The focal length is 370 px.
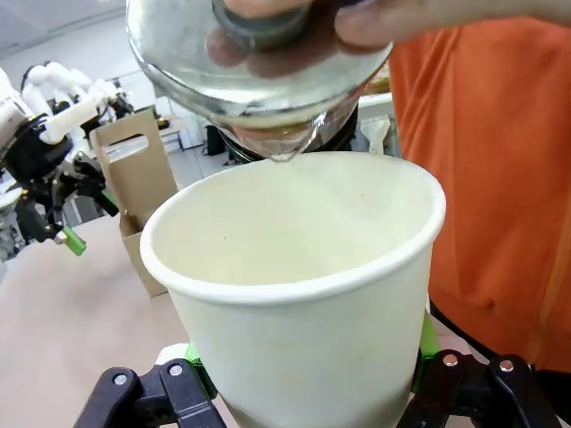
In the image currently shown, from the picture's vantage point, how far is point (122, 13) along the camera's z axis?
200.01 inches

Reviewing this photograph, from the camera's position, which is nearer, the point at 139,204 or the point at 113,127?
the point at 113,127

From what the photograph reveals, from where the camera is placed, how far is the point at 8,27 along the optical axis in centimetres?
337.0

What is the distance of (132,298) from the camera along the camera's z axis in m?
0.467

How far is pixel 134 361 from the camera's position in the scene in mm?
349

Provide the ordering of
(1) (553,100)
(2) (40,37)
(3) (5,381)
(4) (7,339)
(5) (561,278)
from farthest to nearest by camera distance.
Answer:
1. (2) (40,37)
2. (4) (7,339)
3. (3) (5,381)
4. (5) (561,278)
5. (1) (553,100)

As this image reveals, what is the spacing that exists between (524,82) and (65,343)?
1.764 feet

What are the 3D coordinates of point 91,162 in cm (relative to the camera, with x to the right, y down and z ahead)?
(-27.4, -7.2, 47.0)

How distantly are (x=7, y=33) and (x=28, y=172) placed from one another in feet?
17.568

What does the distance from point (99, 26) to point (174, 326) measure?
6353 mm

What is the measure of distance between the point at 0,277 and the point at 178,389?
2.517 meters

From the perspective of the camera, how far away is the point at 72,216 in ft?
6.436

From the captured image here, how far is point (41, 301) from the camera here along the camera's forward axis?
49.4 cm

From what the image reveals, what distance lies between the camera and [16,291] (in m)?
0.540

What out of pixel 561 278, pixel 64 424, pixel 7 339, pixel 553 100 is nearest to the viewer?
pixel 553 100

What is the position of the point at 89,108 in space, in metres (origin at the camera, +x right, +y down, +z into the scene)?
(-0.234, -0.127, 0.387)

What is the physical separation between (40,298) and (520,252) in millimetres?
649

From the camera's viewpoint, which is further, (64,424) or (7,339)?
(7,339)

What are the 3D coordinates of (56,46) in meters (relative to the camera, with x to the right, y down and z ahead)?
(-3.773, -2.758, 4.796)

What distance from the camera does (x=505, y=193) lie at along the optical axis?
0.739 ft

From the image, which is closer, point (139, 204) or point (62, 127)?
point (62, 127)

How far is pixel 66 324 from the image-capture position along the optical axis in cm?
43.0

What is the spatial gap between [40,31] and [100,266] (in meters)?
5.857
